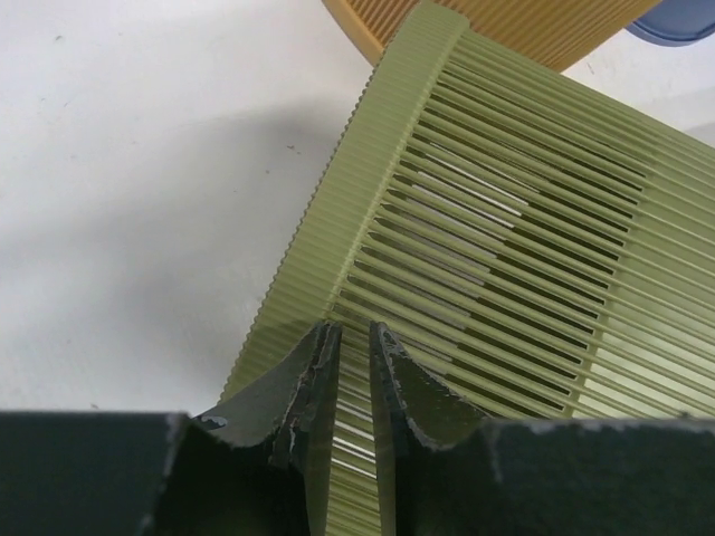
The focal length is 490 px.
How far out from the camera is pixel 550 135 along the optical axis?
0.607ft

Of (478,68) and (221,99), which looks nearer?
(478,68)

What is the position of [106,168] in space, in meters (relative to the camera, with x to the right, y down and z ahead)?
(-0.177, -0.069, 0.343)

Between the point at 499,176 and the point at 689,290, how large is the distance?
0.279 ft

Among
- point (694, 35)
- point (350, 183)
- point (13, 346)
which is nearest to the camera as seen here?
point (350, 183)

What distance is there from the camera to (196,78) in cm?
36.7

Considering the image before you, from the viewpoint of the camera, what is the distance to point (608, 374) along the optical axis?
175mm

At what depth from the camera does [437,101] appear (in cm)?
17.8

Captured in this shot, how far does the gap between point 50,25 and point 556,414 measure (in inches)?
15.57

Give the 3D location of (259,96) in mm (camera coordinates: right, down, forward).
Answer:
(-76, -131, 381)

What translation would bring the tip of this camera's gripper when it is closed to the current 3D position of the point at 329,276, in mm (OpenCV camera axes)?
(-7, -22, 11)

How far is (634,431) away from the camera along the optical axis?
0.109 ft

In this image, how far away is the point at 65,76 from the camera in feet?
1.112

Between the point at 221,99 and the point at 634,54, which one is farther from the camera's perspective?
the point at 634,54

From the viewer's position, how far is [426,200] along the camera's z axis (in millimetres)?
172

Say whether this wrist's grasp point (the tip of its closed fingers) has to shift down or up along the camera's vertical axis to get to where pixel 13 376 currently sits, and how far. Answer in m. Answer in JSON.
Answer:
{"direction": "down", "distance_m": 0.046}

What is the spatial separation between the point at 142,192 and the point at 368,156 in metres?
0.242

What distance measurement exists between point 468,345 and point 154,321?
0.256 m

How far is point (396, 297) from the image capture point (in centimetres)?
16.8

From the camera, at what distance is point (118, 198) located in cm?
34.5

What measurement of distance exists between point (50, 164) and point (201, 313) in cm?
14.4

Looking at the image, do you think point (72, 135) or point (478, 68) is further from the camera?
point (72, 135)

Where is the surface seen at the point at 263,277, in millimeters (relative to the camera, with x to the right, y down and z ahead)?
(-72, 9, 372)

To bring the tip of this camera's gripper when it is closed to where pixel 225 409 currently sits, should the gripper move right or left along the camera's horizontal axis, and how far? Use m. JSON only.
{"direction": "left", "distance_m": 0.020}

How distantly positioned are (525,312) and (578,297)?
0.071ft

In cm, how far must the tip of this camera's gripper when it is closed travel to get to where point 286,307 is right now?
2.6

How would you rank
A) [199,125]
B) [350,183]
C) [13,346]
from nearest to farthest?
1. [350,183]
2. [13,346]
3. [199,125]
